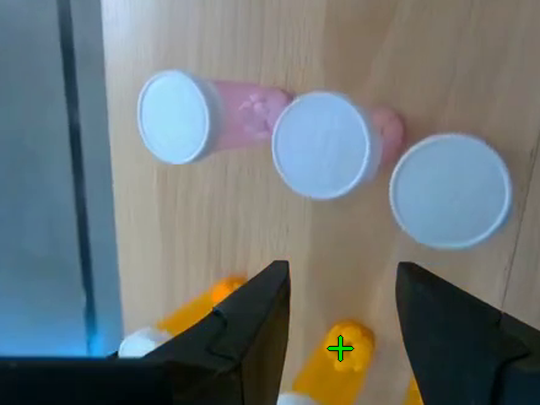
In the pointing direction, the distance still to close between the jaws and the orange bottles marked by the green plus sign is 0.043 metres.
